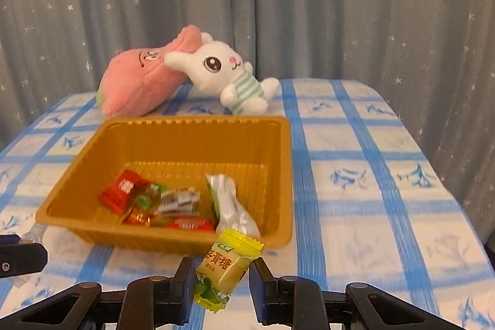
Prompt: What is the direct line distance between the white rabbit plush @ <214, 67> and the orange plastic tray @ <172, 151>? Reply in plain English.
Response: Somewhere around 0.156 m.

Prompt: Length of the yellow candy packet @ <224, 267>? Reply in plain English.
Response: Around 0.038 m, longest side.

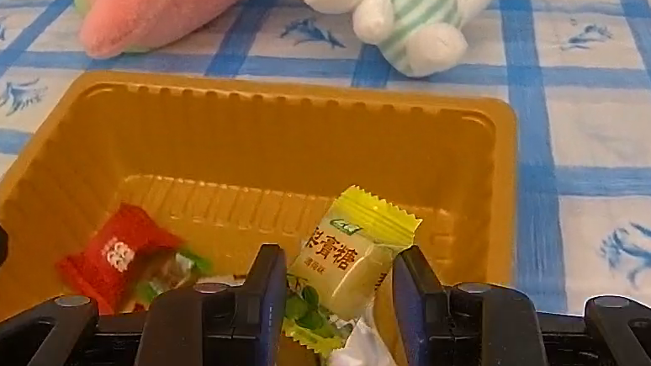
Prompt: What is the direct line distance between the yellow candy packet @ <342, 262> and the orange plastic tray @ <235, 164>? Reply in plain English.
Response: Somewhere around 0.247 m.

